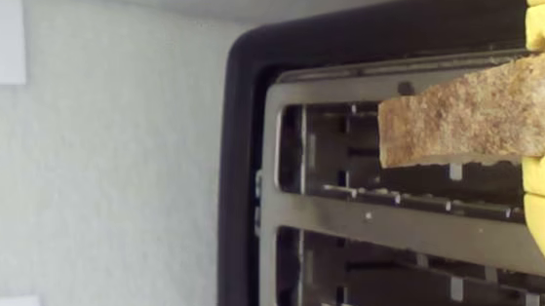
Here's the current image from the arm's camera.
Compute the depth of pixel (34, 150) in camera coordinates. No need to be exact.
51 cm.
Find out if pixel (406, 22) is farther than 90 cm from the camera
No.
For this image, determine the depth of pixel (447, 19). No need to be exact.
It's 37 cm away.
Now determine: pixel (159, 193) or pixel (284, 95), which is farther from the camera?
Pixel (159, 193) lies farther out.
